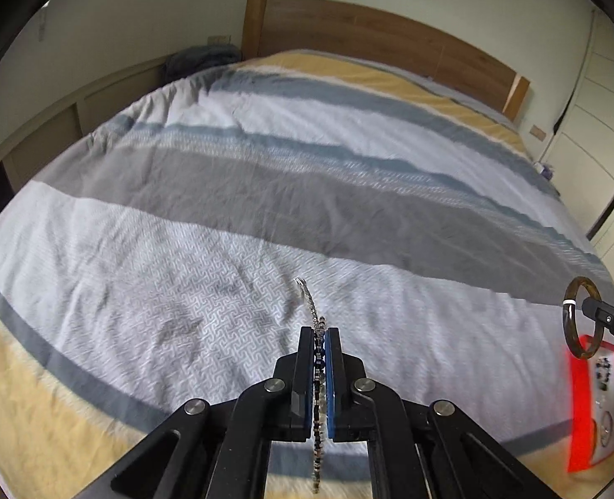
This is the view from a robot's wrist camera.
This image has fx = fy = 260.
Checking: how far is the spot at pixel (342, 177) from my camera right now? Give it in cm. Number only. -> 36.9
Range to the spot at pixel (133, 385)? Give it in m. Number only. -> 0.137
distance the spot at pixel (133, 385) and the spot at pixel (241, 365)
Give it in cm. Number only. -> 8.9
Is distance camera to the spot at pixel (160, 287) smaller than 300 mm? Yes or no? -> Yes
